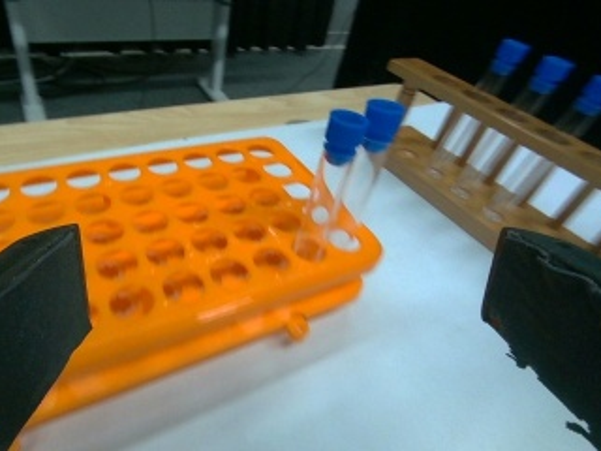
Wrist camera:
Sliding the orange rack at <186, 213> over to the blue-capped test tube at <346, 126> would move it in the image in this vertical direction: up.
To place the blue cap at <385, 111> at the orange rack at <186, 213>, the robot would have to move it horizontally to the left in the image.
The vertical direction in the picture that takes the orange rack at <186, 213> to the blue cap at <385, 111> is up.
